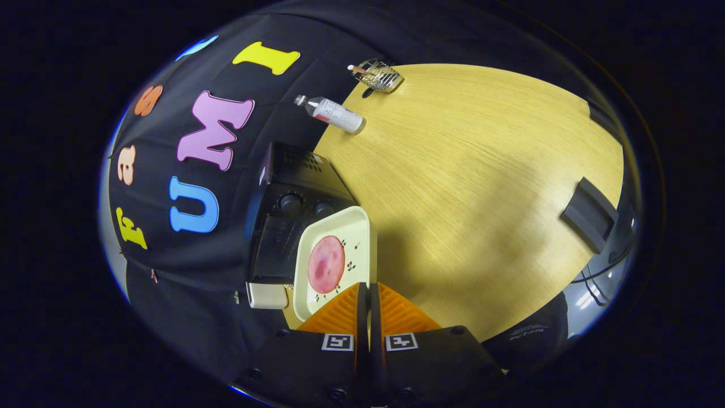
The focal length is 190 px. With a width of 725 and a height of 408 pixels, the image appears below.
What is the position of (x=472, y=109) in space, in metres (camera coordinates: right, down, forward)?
(0.166, -0.185, 0.216)

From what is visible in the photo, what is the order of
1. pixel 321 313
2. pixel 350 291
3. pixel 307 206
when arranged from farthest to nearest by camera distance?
pixel 307 206
pixel 350 291
pixel 321 313

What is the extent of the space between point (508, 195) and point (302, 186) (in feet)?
0.962

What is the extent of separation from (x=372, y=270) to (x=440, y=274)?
0.127m

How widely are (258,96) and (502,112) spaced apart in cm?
81.1

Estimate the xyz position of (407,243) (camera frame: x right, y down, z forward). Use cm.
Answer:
(6.2, 5.8, 28.0)

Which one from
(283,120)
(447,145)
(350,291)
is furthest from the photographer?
(283,120)

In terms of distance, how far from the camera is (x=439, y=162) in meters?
0.258

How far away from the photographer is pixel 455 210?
9.02 inches

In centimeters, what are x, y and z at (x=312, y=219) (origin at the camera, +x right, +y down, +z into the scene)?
(-10.2, 1.6, 33.5)

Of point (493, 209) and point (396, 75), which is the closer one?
point (493, 209)

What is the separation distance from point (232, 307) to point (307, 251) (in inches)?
38.12

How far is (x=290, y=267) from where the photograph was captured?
0.411m

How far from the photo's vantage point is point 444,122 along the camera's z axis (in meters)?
0.257

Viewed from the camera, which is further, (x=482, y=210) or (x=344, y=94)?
(x=344, y=94)

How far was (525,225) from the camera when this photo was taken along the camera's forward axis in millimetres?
152

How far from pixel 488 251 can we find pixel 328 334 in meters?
0.200

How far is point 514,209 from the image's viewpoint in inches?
6.53

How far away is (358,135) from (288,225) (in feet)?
1.038

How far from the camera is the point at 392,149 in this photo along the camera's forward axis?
34.2cm

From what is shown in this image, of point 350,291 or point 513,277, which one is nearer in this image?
point 350,291

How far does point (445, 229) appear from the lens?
236 millimetres

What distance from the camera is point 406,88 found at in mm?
340
